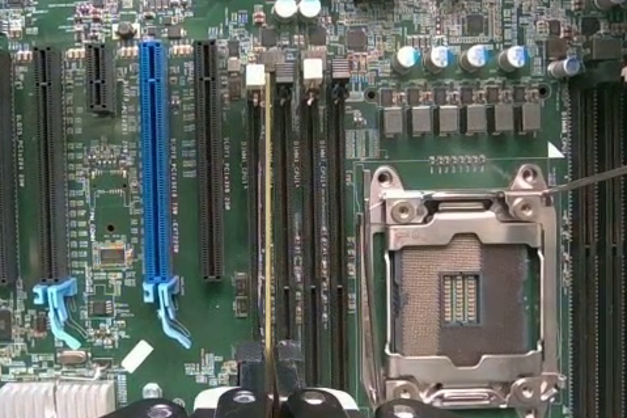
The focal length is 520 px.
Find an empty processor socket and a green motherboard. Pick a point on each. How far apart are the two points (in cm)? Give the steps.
Empty processor socket: pixel (461, 298), depth ≈ 19.9 cm
Green motherboard: pixel (113, 222), depth ≈ 20.2 cm
Gap in the image plane ≈ 13.9 cm
Depth gap = 20.2 - 19.9 = 0.3 cm
Distance = sqrt(gap in the image plane^2 + depth gap^2) = sqrt(13.9^2 + 0.3^2) = 13.9 cm
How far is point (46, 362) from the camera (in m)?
0.204
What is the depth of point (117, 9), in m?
0.201
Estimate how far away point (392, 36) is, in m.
0.199
